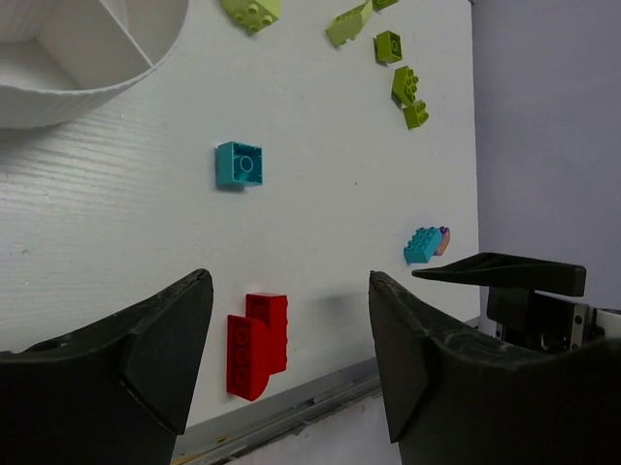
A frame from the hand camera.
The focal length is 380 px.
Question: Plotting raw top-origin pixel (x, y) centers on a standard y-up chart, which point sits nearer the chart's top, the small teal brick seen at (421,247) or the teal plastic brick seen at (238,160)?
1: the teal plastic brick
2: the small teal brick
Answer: 2

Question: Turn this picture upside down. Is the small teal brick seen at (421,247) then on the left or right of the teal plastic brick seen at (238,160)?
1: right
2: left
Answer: 2

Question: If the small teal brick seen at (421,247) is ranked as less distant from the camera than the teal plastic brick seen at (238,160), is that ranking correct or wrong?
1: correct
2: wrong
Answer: 2

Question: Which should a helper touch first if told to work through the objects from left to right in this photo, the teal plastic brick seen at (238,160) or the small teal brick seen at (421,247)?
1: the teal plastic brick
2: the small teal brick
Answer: 1

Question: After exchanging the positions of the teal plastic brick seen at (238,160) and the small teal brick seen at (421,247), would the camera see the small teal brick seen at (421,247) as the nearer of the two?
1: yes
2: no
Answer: 1

